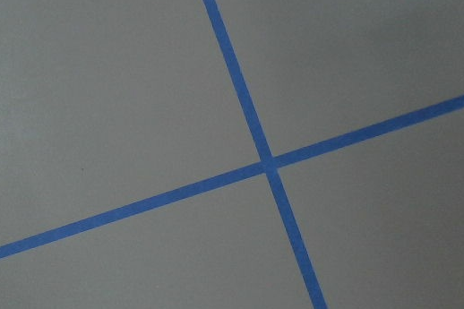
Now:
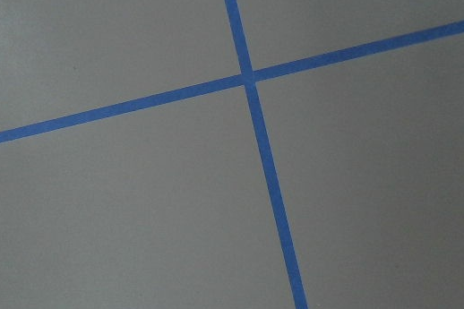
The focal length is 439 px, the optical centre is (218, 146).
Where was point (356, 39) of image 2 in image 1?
[379, 114]
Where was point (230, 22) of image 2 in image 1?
[244, 108]
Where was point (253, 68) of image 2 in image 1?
[273, 154]
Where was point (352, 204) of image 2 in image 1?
[397, 293]
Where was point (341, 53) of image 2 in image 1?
[365, 130]
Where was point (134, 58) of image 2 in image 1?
[146, 154]
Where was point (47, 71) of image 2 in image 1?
[54, 175]
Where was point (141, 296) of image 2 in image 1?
out of view
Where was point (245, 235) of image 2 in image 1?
out of view
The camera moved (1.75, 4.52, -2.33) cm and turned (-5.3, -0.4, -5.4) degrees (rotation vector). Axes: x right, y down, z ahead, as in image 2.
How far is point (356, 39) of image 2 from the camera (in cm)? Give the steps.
In image 1: (379, 114)
Lens distortion: small
Corrected for the turn = (379, 114) rotated by (5.3, 0.4, 5.4) degrees = (388, 88)
Parallax in y = 88 - 39 = 49 px
Pixels from centre = 88 - 146 = -58 px
Depth = (focal length * move down - pixels from centre * move ahead) / parallax = (439 * 4.52 - (-58) * (-2.33)) / 49 = (1984.28 - 135.14) / 49 = 1849.14 / 49 = 37.7 cm
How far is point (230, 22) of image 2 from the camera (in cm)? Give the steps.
In image 1: (244, 108)
Lens distortion: small
Corrected for the turn = (244, 108) rotated by (5.3, 0.4, 5.4) degrees = (253, 69)
Parallax in y = 69 - 22 = 47 px
Pixels from centre = 69 - 146 = -77 px
Depth = (focal length * move down - pixels from centre * move ahead) / parallax = (439 * 4.52 - (-77) * (-2.33)) / 47 = (1984.28 - 179.41) / 47 = 1804.87 / 47 = 38.4 cm
